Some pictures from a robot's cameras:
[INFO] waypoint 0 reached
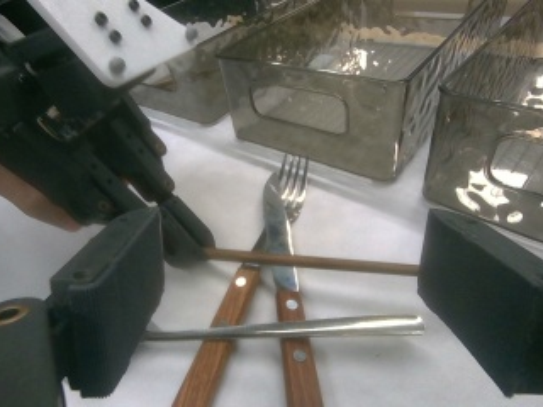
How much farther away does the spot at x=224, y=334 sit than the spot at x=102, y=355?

0.111 metres

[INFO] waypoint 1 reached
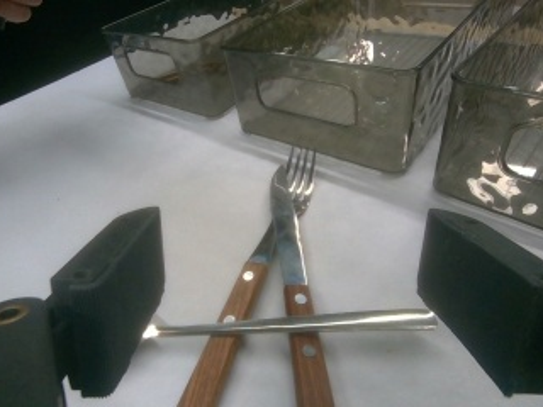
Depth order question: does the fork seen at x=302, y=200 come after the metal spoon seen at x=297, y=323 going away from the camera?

yes

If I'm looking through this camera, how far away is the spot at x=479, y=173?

0.211 metres

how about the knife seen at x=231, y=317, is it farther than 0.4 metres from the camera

no

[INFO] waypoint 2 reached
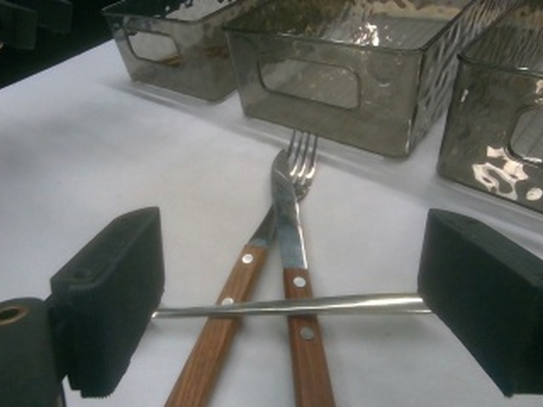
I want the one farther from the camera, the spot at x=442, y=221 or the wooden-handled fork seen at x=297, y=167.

the wooden-handled fork seen at x=297, y=167

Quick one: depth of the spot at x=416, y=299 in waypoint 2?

0.162 metres

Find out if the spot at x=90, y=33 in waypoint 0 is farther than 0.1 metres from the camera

yes

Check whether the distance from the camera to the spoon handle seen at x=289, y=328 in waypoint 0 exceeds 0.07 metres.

yes

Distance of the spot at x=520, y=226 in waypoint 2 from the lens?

0.203 metres

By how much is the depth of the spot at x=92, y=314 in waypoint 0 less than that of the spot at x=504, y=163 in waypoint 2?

0.138 metres

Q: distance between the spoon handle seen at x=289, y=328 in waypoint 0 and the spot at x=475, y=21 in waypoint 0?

0.274 metres

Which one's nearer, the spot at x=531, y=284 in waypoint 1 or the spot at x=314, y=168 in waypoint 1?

the spot at x=531, y=284 in waypoint 1

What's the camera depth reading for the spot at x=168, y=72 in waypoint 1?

0.351 metres

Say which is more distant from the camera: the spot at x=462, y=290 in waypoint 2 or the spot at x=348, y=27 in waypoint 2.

the spot at x=348, y=27 in waypoint 2

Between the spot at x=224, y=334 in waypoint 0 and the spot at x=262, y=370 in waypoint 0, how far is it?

0.025 metres

